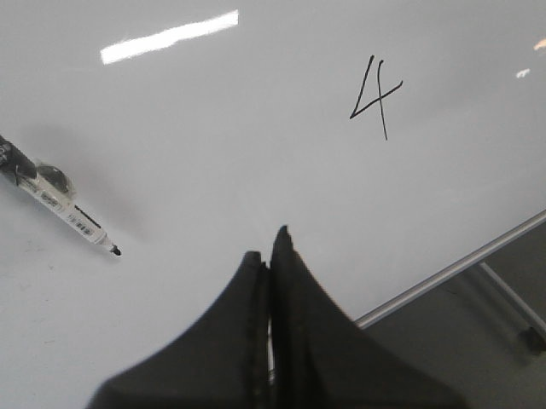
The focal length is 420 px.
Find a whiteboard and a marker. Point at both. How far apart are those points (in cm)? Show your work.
Whiteboard: at (203, 142), depth: about 38.0 cm
Marker: at (43, 181), depth: about 31.9 cm
Difference in the image plane: about 11.6 cm
Depth difference = 38.0 - 31.9 = 6.1 cm
Straight-line distance = sqrt(difference in the image plane^2 + depth difference^2) = sqrt(11.6^2 + 6.1^2) = 13.1 cm
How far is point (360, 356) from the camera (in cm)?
6.5
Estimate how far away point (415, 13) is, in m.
0.435
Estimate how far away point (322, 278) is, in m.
0.476
